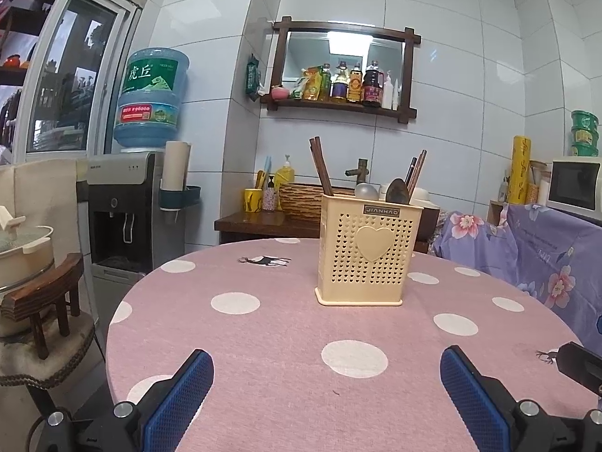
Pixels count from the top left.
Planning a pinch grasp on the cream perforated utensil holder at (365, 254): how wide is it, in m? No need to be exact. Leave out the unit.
0.14
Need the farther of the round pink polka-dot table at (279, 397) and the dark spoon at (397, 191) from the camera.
dark spoon
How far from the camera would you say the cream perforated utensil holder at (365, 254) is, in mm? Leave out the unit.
393
